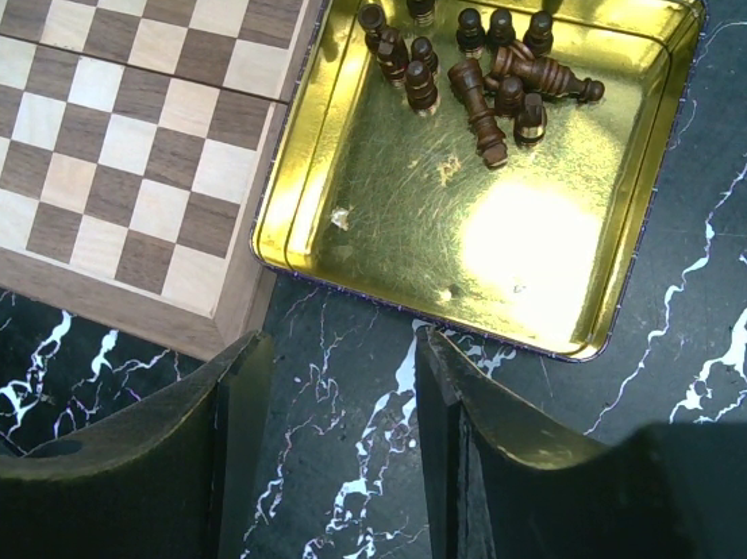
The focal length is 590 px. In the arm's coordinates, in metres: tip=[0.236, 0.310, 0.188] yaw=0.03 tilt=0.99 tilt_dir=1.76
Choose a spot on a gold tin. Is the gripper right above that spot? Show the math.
Gold tin: at (472, 242)
Spot straight below the gripper: (423, 336)
Offset right in the image: about 0.027 m
Offset up in the image: about 0.050 m
Image right, in the arm's axes = (cos(yaw), sin(yaw)) = (cos(0.03), sin(0.03)) = (1.000, 0.030)
Image up, in the arm's axes = (-sin(yaw), cos(yaw)) = (-0.030, 1.000)
Move = offset right * image right + offset up * image up = 0.027 * (1.000, 0.030) + 0.050 * (-0.030, 1.000) = (0.025, 0.051) m
Target = tip + move = (0.236, 0.310) + (0.025, 0.051) = (0.261, 0.361) m
Length of the move = sqrt(0.025^2 + 0.051^2) = 0.057 m
Lined up (within 0.02 m)? 0.057 >= 0.02, so no
